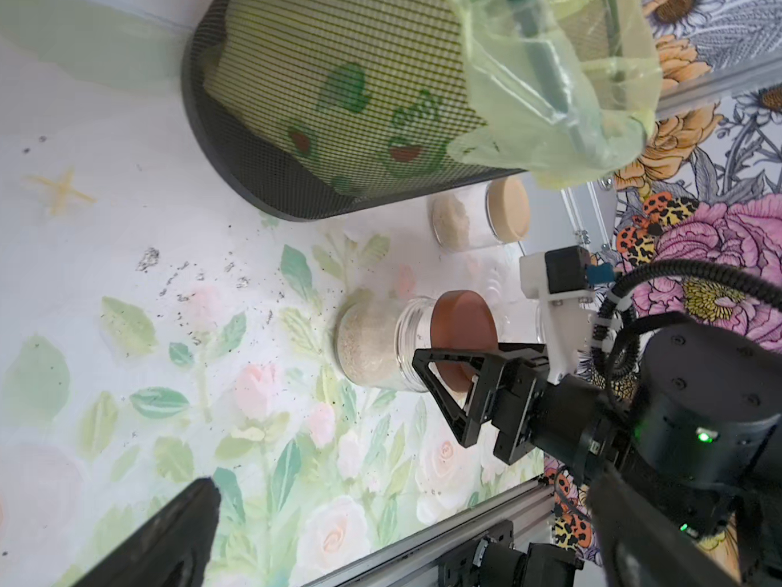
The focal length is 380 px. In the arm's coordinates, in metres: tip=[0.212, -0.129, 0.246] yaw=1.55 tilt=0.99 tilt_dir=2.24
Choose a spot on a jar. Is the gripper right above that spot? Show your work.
Jar: pixel (385, 329)
Where the gripper would land: (126, 390)
Error right in the picture ~ 0.169 m
Error up in the picture ~ 0.036 m
Picture right, in the arm's axes = (cos(yaw), sin(yaw)) = (cos(1.55), sin(1.55)) = (0.021, 1.000)
Picture up, in the arm's axes = (-sin(yaw), cos(yaw)) = (-1.000, 0.021)
Move = error right * picture right + error up * picture up = 0.169 * (0.021, 1.000) + 0.036 * (-1.000, 0.021) = (-0.032, 0.170) m
Target = tip + move = (0.212, -0.129) + (-0.032, 0.170) = (0.180, 0.041) m
Distance to move = sqrt((-0.032)**2 + 0.170**2) = 0.173 m
Lined up (within 0.02 m)? 0.173 >= 0.02, so no
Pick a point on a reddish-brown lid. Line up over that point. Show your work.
Reddish-brown lid: pixel (462, 326)
Where the gripper would land: (126, 390)
Error right in the picture ~ 0.199 m
Error up in the picture ~ 0.038 m
Picture right, in the arm's axes = (cos(yaw), sin(yaw)) = (cos(1.55), sin(1.55)) = (0.021, 1.000)
Picture up, in the arm's axes = (-sin(yaw), cos(yaw)) = (-1.000, 0.021)
Move = error right * picture right + error up * picture up = 0.199 * (0.021, 1.000) + 0.038 * (-1.000, 0.021) = (-0.034, 0.200) m
Target = tip + move = (0.212, -0.129) + (-0.034, 0.200) = (0.178, 0.071) m
Distance to move = sqrt((-0.034)**2 + 0.200**2) = 0.203 m
Lined up before moving (within 0.02 m)? 0.203 >= 0.02, so no
